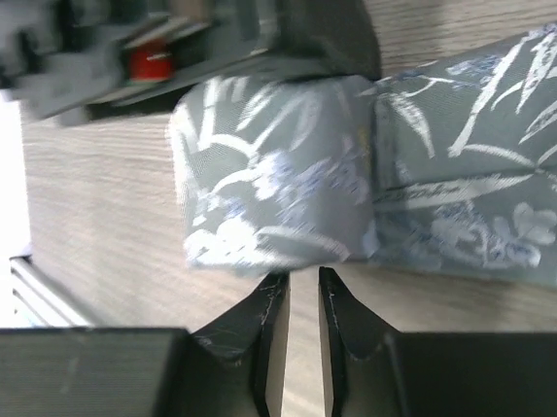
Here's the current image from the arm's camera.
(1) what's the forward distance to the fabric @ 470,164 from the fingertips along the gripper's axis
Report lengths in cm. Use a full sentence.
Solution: In the pointing direction, the distance still to close between the jaws and the fabric @ 470,164 is 0.7 centimetres.
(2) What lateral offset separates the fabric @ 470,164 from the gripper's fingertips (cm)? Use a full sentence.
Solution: Relative to the jaws, the side-to-side position of the fabric @ 470,164 is 5.1 centimetres right.
